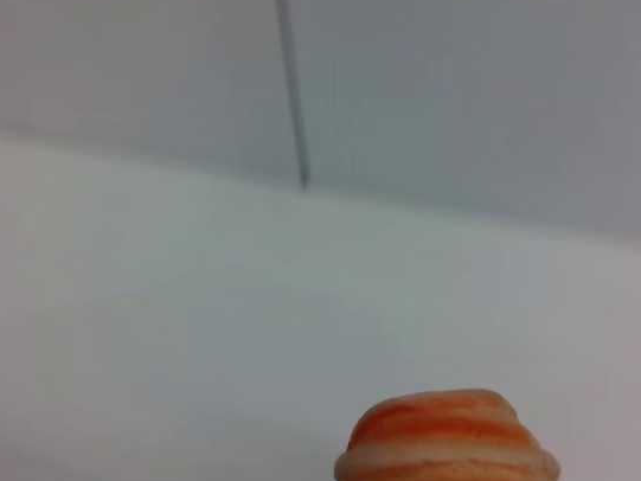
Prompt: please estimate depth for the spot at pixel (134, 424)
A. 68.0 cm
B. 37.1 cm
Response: B

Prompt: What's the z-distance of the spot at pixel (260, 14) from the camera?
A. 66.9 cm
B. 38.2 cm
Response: B

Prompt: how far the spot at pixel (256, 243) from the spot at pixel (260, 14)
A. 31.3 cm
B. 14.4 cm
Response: B

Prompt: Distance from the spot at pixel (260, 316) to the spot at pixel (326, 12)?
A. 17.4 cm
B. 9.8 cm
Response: A

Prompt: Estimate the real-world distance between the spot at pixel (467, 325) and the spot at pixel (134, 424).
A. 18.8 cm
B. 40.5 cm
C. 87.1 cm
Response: A

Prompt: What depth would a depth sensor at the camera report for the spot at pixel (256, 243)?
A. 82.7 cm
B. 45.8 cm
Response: B

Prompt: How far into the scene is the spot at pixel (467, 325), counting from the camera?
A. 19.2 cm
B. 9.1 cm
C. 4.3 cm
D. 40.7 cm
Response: D

